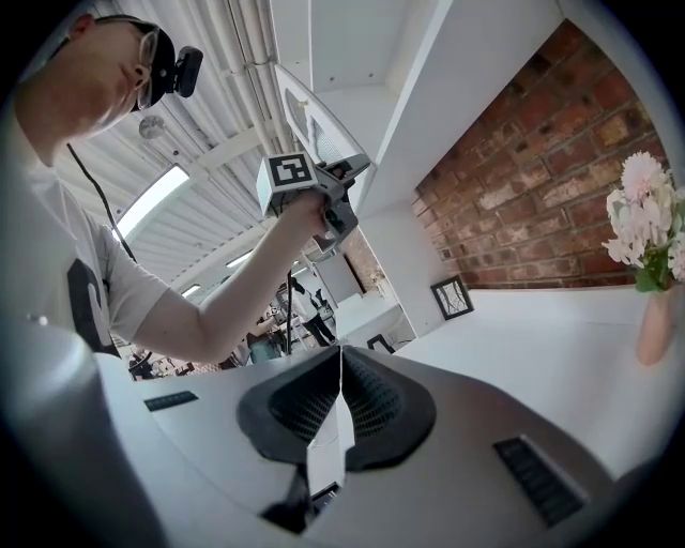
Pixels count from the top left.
The difference in camera distance, the surface at [368, 334] minus the surface at [432, 152], is 78.9 centimetres.
Of the pair the surface at [313, 321] and the surface at [335, 142], the one farther out is the surface at [313, 321].
From the look of it, the surface at [341, 125] is 30.0 centimetres from the camera.
Measured in 3D, the distance from the surface at [356, 293] to the surface at [313, 321] is 101.8 centimetres.
The camera sees the surface at [356, 293] at a depth of 241.9 centimetres.
